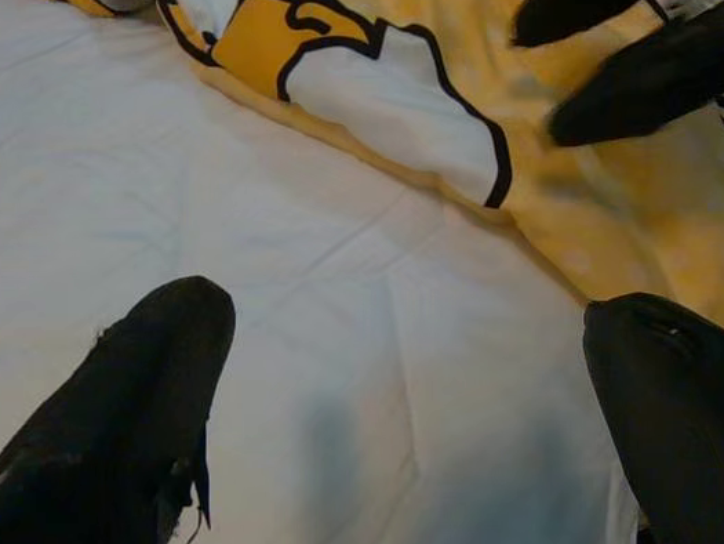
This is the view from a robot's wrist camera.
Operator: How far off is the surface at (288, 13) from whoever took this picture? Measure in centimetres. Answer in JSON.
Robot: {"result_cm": 27.2}
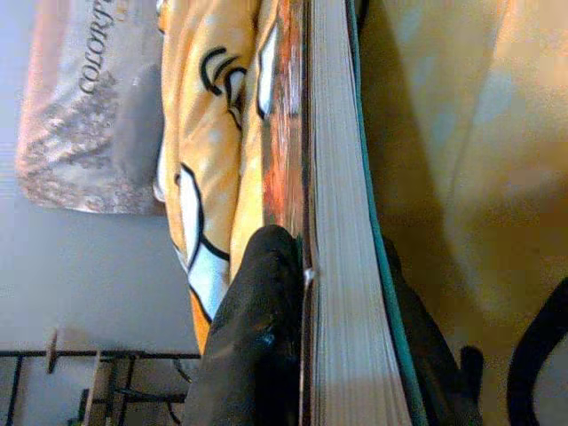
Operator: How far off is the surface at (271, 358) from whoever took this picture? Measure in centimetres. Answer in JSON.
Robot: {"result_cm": 6.1}
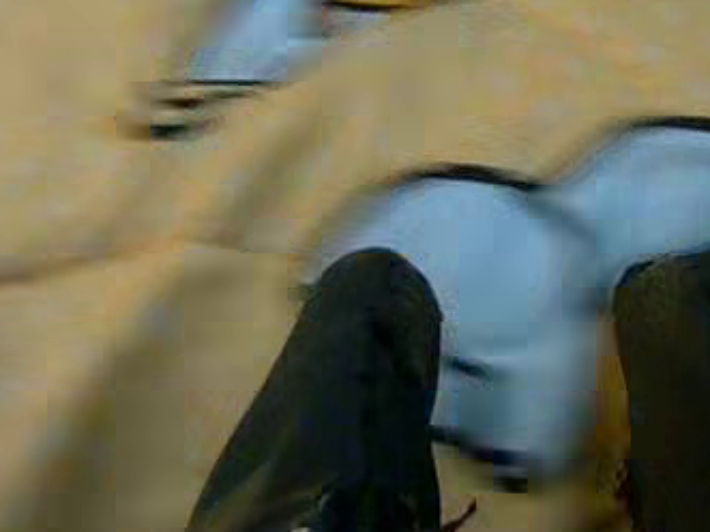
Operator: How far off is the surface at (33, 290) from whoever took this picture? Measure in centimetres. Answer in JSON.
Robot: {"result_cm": 26.8}
